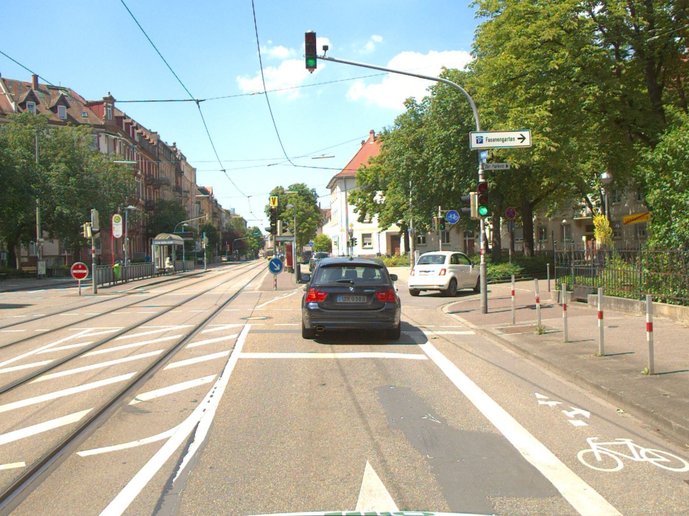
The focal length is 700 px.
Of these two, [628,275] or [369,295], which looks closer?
[369,295]

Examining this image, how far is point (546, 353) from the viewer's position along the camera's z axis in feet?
32.9

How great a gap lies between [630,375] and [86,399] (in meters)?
6.03

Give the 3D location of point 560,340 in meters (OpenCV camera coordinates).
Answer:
(3.44, 1.25, 11.11)

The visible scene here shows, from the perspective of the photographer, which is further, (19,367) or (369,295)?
(369,295)

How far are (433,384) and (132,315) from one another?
11624mm

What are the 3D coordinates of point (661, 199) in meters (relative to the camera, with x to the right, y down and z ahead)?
(6.21, -1.10, 13.64)

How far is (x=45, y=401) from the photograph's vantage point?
23.1 ft

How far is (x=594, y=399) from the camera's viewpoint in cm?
744

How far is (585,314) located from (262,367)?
817cm

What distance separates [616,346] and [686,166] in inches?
184

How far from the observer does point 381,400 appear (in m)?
7.25

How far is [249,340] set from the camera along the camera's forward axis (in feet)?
39.1

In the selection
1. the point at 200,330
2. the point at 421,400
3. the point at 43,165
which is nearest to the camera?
the point at 421,400

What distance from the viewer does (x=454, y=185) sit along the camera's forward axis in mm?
38436

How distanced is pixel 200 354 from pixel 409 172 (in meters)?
30.0

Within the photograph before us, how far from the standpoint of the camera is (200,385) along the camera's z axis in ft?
26.3

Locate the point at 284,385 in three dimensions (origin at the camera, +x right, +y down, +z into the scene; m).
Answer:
(-0.69, 1.41, 8.06)

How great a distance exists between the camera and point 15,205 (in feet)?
154

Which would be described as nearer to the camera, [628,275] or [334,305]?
[334,305]

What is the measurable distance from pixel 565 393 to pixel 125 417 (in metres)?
4.62

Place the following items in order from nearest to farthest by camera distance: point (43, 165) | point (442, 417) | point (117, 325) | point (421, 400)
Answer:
1. point (442, 417)
2. point (421, 400)
3. point (117, 325)
4. point (43, 165)

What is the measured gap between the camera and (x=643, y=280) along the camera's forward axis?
1412 centimetres
